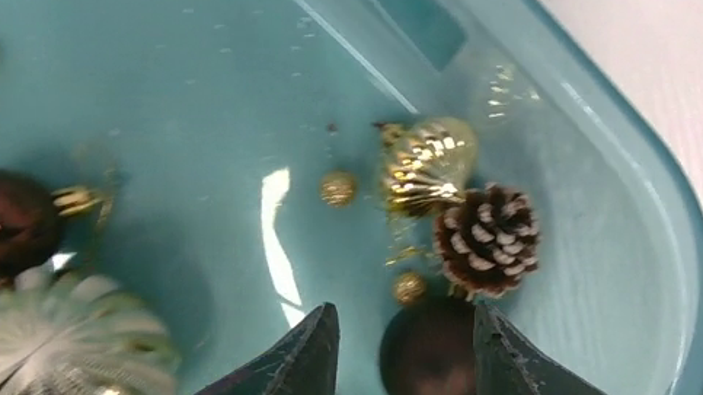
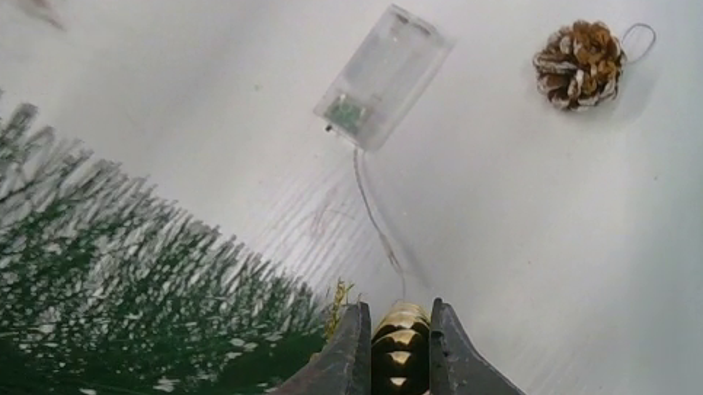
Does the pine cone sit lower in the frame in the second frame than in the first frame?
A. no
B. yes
A. no
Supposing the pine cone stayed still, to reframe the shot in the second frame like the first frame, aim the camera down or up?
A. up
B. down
A. up
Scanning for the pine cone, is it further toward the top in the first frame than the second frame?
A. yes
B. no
B. no
